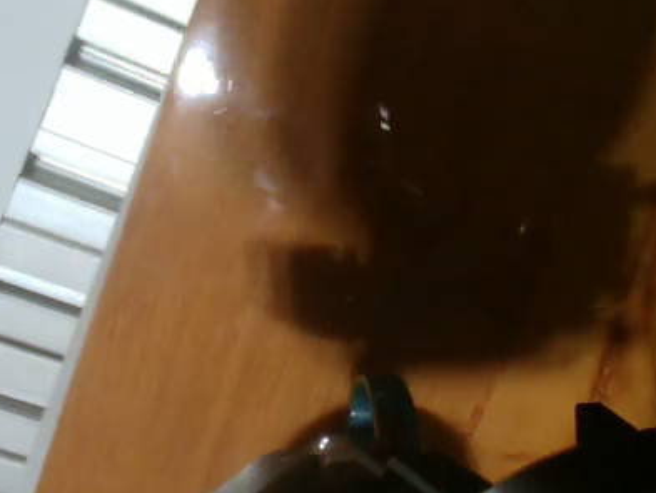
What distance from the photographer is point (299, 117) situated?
284 mm

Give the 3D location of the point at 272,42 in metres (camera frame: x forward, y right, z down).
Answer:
(0.277, -0.020, -0.074)

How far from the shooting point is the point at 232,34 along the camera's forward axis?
0.28 metres

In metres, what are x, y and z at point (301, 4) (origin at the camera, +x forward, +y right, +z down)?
(0.274, -0.010, -0.087)

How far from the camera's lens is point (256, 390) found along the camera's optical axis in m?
0.31

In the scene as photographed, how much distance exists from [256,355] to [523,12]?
16.8cm

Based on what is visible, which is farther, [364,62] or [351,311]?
[351,311]

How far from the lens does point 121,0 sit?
10.65 inches

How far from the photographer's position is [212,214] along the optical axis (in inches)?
11.41

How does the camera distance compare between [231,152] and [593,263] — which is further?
[593,263]

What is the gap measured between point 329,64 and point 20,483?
0.21m

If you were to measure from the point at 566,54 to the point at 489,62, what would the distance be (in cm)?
3.0

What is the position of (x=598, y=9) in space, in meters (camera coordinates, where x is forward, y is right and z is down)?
(0.283, 0.102, -0.089)

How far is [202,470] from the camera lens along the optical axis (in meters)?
0.32

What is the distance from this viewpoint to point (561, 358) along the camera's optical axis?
0.32 m

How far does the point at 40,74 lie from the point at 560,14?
0.627 ft

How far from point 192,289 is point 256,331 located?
30mm

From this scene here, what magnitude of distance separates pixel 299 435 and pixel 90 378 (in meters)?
0.09

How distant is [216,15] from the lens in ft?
0.90

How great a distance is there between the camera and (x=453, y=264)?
303mm
